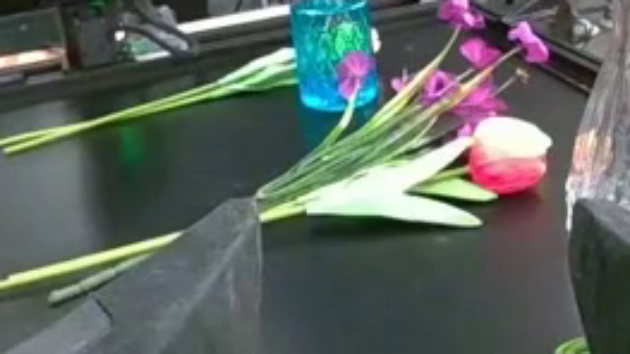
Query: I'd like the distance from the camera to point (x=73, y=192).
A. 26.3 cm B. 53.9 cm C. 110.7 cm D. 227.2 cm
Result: B
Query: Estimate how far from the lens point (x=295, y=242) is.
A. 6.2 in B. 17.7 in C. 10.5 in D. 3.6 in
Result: B
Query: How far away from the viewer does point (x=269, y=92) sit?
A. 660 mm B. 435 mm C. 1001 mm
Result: A
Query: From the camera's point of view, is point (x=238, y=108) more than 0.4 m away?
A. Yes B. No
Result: A
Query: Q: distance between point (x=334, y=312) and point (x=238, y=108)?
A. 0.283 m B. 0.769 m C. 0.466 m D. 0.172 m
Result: A
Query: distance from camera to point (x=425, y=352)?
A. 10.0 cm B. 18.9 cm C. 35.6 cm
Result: C
